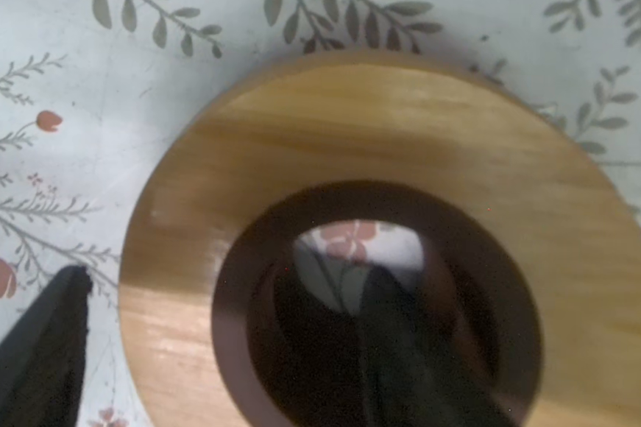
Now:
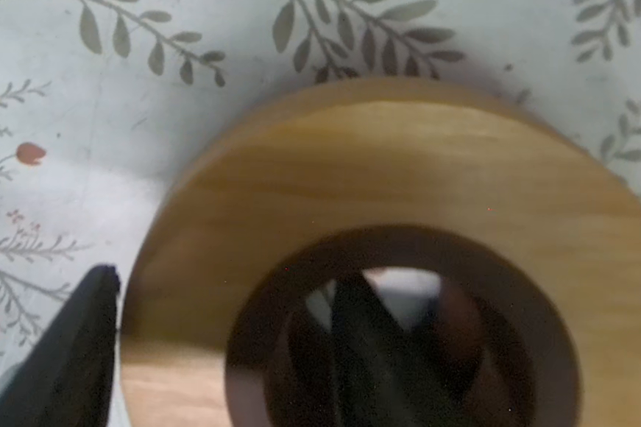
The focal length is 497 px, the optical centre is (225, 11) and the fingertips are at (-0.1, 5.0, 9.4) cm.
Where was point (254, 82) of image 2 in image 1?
[247, 53]
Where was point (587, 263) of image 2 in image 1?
[552, 230]
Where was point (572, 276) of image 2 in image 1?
[537, 241]
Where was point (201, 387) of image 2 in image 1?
[190, 323]
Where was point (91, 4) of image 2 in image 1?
out of view
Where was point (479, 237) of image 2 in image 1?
[450, 198]
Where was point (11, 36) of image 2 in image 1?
[33, 13]
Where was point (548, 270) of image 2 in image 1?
[515, 234]
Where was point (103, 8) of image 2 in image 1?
out of view
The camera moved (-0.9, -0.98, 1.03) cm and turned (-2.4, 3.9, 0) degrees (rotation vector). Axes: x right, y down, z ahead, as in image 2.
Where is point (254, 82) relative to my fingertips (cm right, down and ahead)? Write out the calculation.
Match in image 1: (247, 53)
Lens distortion: small
Without the rotation = (247, 53) rotated by (2.4, -3.9, 0) degrees = (213, 32)
Parallax in y = 32 − 82 = -50 px
Pixels from centre = 32 − 11 = 21 px
Depth = (focal length × move down − pixels from centre × move ahead) ÷ parallax = (497 × (-0.98) − 21 × 1.03) ÷ (-50) = (-487.06 − 21.63) ÷ (-50) = -508.69 ÷ (-50) = 10.2 cm
Right of the camera = (x − centre x) × depth ÷ focal length = (254 − 225) × 10.2 ÷ 497 = 0.6 cm
Down from the camera = (y − centre y) × depth ÷ focal length = (82 − 11) × 10.2 ÷ 497 = 1.5 cm
From the fingertips = (right, down, depth) − fingertips = (0.6, 1.5, 10.2) − (-0.1, 5.0, 9.4) = (0.7, -3.5, 0.8) cm
Between the fingers? no
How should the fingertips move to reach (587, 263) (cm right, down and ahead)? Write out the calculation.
Match in image 1: (552, 230)
Lens distortion: small
Without the rotation = (552, 230) rotated by (2.4, -3.9, 0) degrees = (501, 197)
Parallax in x = 501 − 587 = -86 px
Pixels from centre = 501 − 225 = 276 px
Depth = (focal length × move right − pixels from centre × move ahead) ÷ parallax = (497 × (-0.9) − 276 × 1.03) ÷ (-86) = (-447.3 − 284.28) ÷ (-86) = -731.58 ÷ (-86) = 8.5 cm
Right of the camera ≈ 6.2 cm
Down from the camera ≈ 4.1 cm
From the fingertips = (right, down, depth) − fingertips = (6.2, 4.1, 8.5) − (-0.1, 5.0, 9.4) = (6.3, -0.9, -0.9) cm
Between the fingers? no
